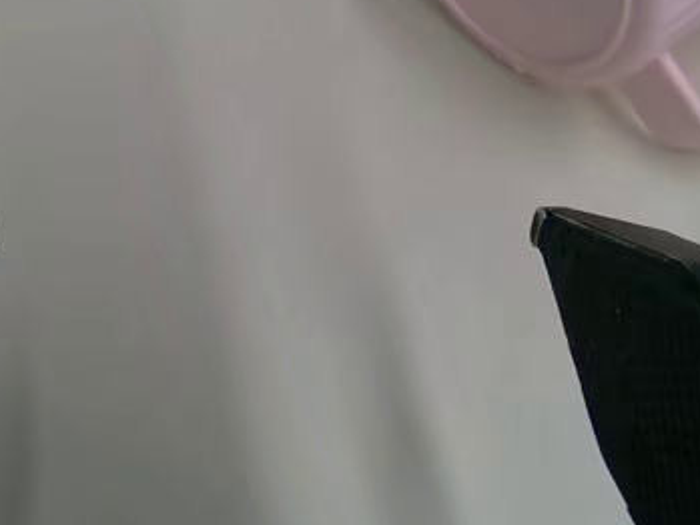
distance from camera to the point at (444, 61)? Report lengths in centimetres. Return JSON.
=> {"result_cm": 21.5}
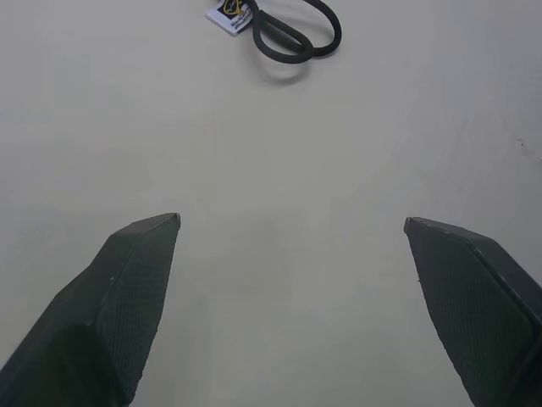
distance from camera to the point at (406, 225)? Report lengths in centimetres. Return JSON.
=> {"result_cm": 10.0}
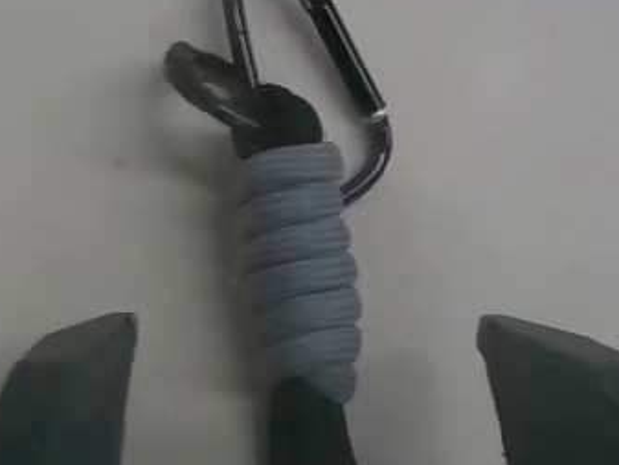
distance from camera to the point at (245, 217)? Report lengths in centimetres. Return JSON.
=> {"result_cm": 11.1}
